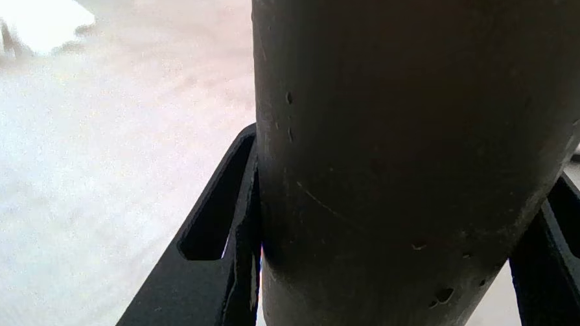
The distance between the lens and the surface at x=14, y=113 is 27.1 centimetres.
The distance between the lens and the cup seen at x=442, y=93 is 4.9 centimetres.
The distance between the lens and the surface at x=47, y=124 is 26.5 centimetres.
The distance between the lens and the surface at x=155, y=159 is 24.6 centimetres.
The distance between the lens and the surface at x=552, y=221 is 7.6 centimetres.
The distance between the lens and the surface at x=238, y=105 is 30.1 centimetres.
